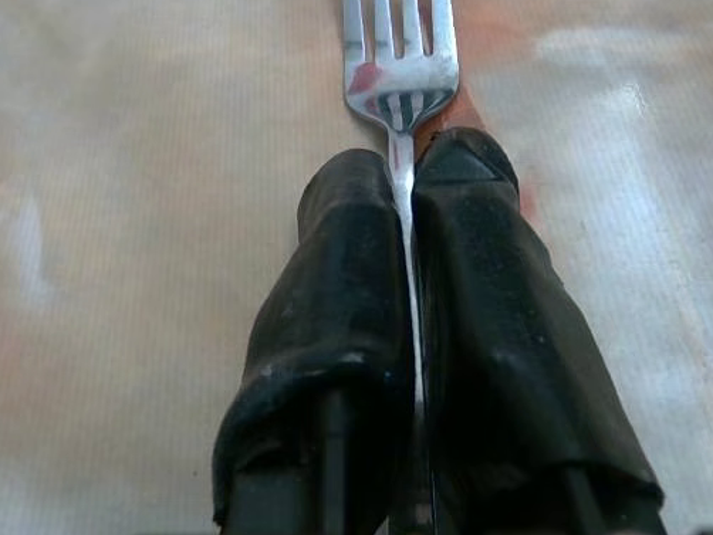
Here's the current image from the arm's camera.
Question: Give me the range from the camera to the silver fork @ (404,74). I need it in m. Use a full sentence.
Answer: The silver fork @ (404,74) sits 0.117 meters from the camera.

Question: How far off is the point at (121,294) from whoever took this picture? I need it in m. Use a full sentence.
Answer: Along the camera's viewing axis, the point at (121,294) is 0.103 meters out.

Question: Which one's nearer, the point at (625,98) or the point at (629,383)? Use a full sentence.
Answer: Of the point at (625,98) and the point at (629,383), the shallower in depth is the point at (629,383).

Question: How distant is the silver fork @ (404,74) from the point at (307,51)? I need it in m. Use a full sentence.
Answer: The point at (307,51) and the silver fork @ (404,74) sit about 0.021 meters from each other.

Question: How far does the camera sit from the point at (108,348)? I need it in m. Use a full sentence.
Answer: The camera's distance to the point at (108,348) comes out to 0.099 meters.

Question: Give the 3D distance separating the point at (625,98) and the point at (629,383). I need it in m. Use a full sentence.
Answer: The estimated distance from the point at (629,383) to the point at (625,98) is 0.054 meters.

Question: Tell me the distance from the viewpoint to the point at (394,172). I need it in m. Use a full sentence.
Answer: The estimated depth of the point at (394,172) from the camera is 0.110 meters.

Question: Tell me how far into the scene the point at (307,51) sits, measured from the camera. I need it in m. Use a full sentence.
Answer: The distance between the lens and the point at (307,51) is 0.118 meters.

